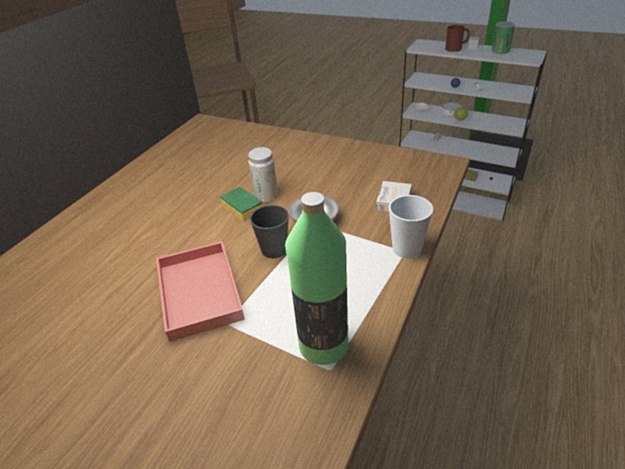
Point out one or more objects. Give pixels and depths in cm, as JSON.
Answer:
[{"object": "tray", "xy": [198, 291], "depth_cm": 94.2}, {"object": "jar", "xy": [263, 174], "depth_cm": 111.2}, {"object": "box", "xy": [391, 193], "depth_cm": 112.0}, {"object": "cup", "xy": [271, 236], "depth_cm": 95.9}]

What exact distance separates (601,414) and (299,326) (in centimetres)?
131.3

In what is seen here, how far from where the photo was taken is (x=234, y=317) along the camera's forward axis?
34.27 inches

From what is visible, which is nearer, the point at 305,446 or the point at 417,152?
the point at 305,446

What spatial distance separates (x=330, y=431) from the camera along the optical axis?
2.311 feet

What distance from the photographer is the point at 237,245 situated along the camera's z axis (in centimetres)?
105.2

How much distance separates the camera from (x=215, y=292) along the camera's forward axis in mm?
937

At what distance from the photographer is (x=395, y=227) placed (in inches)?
36.94

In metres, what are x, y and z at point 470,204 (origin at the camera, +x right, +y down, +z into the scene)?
(0.815, -0.155, 2.435)

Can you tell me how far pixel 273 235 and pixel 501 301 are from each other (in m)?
1.324

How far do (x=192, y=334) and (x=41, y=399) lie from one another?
0.259m

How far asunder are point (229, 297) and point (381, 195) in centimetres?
43.4

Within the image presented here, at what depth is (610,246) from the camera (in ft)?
7.031

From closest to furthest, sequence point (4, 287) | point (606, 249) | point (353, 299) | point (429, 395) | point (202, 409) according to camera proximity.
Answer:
1. point (202, 409)
2. point (353, 299)
3. point (4, 287)
4. point (429, 395)
5. point (606, 249)

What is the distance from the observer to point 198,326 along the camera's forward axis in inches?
33.58

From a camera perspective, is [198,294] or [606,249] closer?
[198,294]

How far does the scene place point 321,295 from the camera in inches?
27.06

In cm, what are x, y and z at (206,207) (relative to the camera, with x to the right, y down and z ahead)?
(-26.2, -6.7, 117.0)
